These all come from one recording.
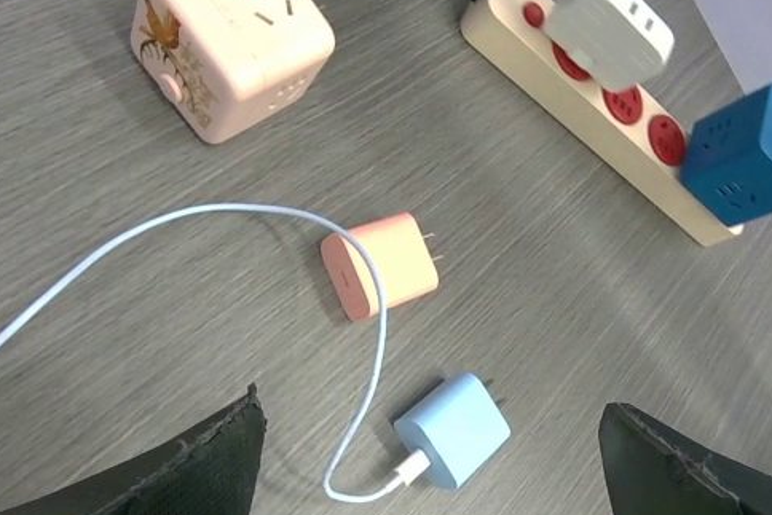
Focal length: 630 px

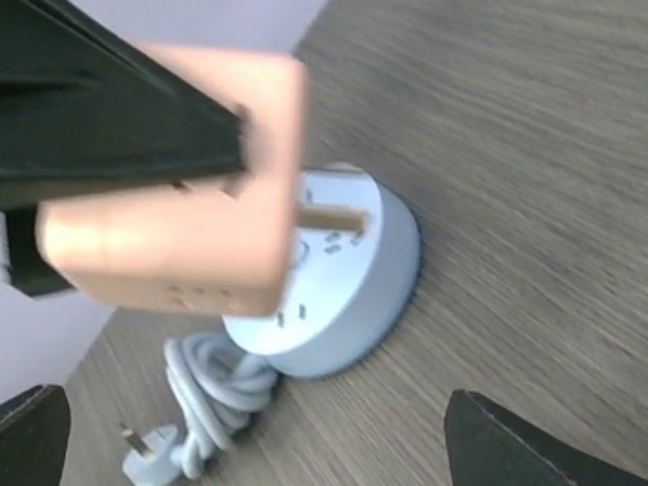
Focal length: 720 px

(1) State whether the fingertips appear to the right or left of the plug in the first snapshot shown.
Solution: Right.
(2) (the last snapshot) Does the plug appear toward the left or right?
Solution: Left.
